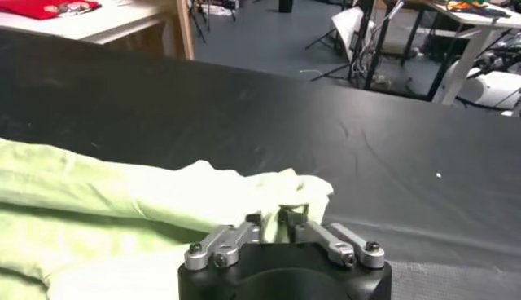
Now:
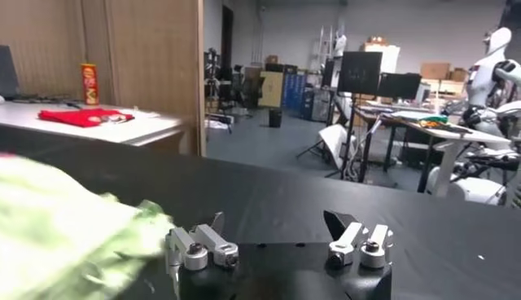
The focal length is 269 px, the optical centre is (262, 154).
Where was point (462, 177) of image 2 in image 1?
[483, 72]
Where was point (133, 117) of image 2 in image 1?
[99, 5]
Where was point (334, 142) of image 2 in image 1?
[348, 30]
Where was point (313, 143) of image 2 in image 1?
[325, 31]
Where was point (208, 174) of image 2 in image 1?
[168, 76]
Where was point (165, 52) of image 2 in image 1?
out of view
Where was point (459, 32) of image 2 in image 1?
out of view
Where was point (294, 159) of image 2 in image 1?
[302, 51]
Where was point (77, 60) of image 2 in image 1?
out of view
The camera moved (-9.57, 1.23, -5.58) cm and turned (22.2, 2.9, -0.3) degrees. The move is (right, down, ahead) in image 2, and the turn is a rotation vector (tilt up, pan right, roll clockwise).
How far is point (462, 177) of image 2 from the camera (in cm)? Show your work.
Same point in image 1: (483, 72)
Lens distortion: small
Corrected for the turn = (483, 72) rotated by (-22.2, -2.9, 0.3) degrees = (454, 181)
Parallax in x = 454 − 462 = -8 px, too small to triangulate
Depth ≈ 171.5 cm
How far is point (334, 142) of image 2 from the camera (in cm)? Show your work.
Same point in image 1: (348, 30)
Lens distortion: small
Corrected for the turn = (348, 30) rotated by (-22.2, -2.9, 0.3) degrees = (326, 143)
Parallax in x = 326 − 334 = -8 px, too small to triangulate
Depth ≈ 327.2 cm
